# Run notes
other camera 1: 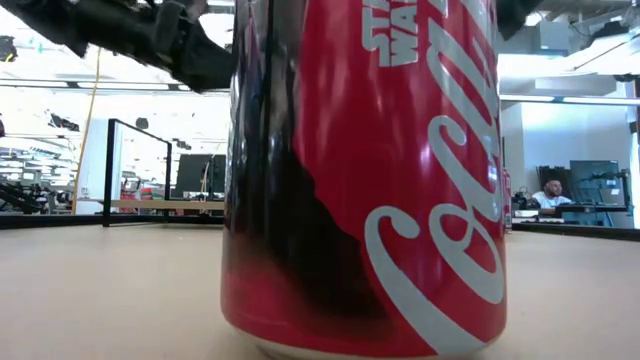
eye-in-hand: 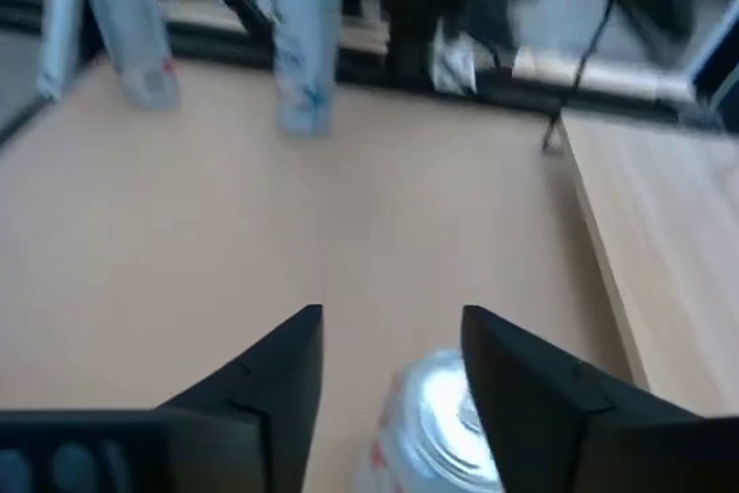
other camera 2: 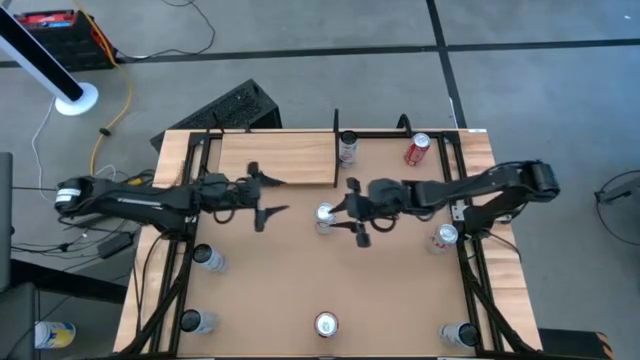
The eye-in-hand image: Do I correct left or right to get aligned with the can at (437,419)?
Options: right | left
right
